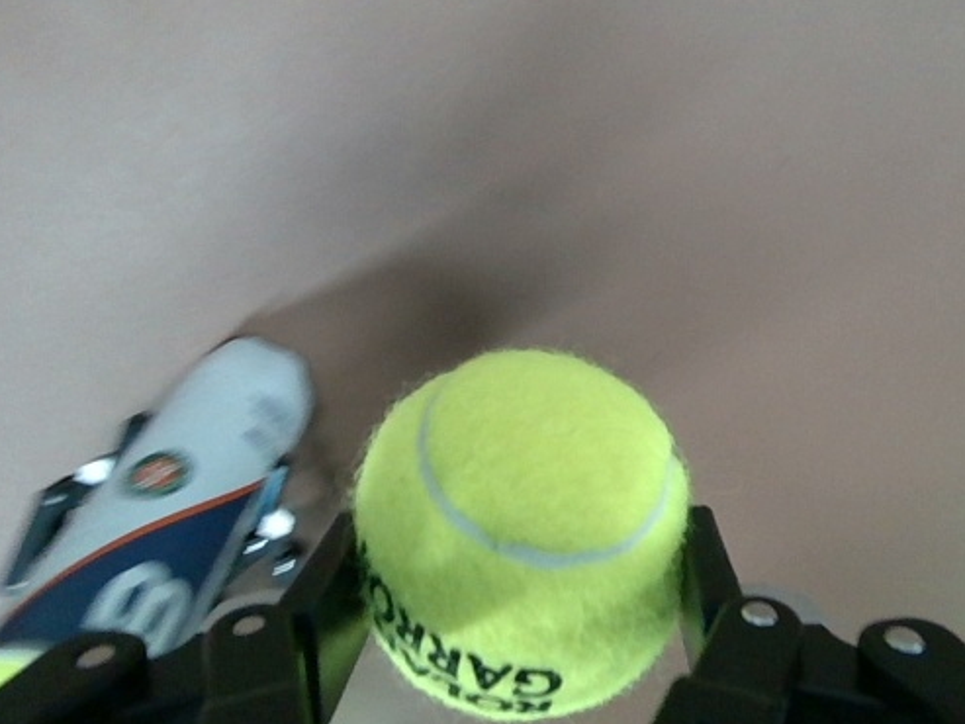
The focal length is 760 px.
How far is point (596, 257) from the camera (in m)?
0.417
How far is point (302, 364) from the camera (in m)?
0.464
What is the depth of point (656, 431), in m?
0.142
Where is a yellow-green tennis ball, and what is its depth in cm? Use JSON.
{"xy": [523, 494], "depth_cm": 12.6}
